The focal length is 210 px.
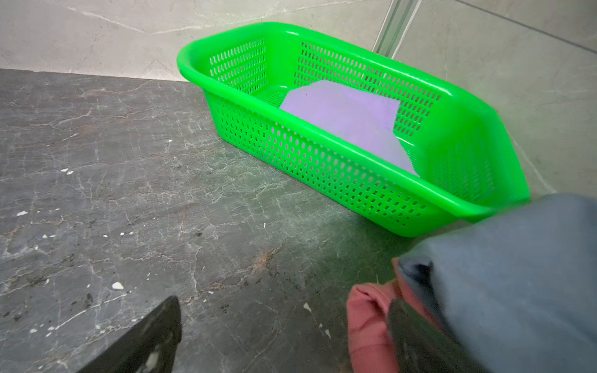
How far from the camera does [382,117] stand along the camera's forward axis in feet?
1.121

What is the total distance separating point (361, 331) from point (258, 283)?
0.094 meters

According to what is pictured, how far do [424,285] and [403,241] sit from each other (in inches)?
5.36

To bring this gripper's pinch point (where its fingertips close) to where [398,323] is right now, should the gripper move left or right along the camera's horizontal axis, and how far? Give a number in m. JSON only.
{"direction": "right", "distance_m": 0.047}

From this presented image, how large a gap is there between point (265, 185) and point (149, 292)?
5.91 inches

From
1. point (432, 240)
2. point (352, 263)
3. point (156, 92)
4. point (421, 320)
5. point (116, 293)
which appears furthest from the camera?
point (156, 92)

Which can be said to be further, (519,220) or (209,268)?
(209,268)

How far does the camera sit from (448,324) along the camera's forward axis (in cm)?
10.2

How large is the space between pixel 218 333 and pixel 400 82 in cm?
39.2

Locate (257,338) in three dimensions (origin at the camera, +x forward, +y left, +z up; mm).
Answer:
(167, 23, -113)

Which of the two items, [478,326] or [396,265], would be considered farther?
[396,265]

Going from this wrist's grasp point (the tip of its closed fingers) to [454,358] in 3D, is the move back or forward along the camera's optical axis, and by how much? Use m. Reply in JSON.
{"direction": "back", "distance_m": 0.034}

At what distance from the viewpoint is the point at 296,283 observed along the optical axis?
0.197 metres

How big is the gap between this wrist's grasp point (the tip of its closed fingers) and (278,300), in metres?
0.102

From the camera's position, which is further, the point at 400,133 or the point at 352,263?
the point at 400,133

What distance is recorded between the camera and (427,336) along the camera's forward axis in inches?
2.71

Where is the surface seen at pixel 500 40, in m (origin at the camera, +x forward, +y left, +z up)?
(0.273, -0.279, 0.178)

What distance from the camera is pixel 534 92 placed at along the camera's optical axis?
0.814ft

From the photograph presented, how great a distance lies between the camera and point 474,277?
0.109 m

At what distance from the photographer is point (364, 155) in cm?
17.1

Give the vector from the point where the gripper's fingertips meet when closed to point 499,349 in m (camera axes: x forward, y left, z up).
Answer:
(-0.001, -0.096, -0.018)

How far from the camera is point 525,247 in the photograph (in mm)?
122

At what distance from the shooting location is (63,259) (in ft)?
0.585

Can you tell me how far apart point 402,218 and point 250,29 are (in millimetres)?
327

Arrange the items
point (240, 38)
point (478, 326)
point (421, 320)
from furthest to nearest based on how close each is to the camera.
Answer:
point (240, 38), point (478, 326), point (421, 320)

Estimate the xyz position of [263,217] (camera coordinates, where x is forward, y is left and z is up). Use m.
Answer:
(0.234, 0.026, -0.033)

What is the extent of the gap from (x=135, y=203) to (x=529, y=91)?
0.469 meters
